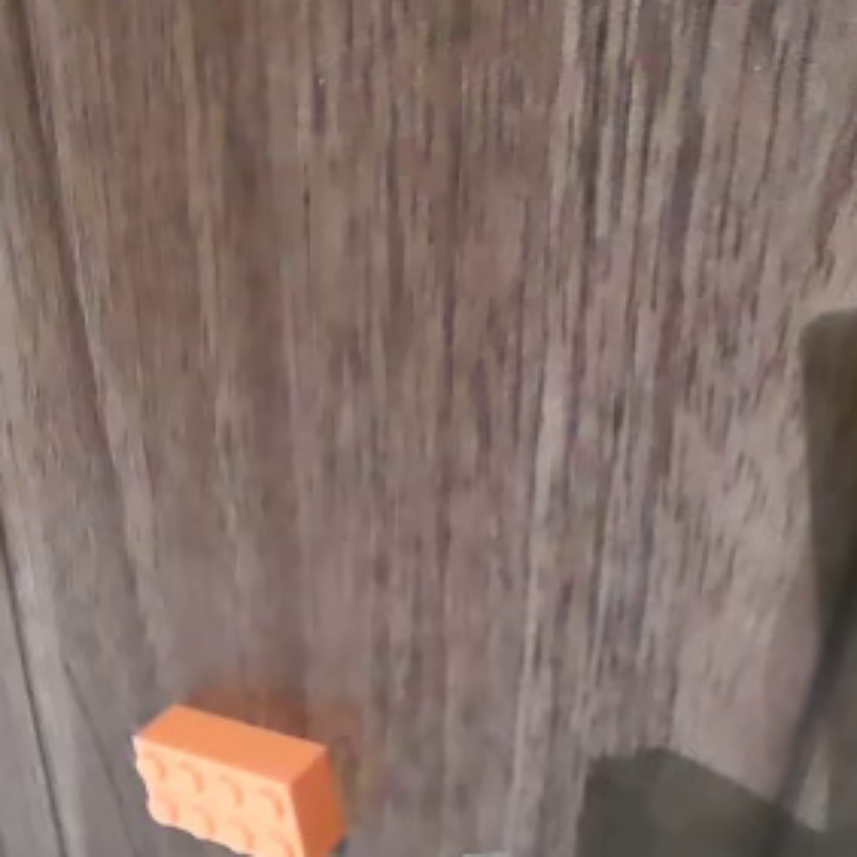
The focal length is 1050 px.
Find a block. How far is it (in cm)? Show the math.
Position in the image: (250, 791)
Edge pixels: (138, 760), (340, 817)
Span in the image = √((340 - 138)² + (817 - 760)²) = 210 px
Actual span ≈ 3.7 cm
Depth = focal length · actual span / span in the image = 1050 · 3.7 / 210 = 18.5 cm
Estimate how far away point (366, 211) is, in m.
0.125
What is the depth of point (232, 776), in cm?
17.0
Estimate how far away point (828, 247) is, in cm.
9.6
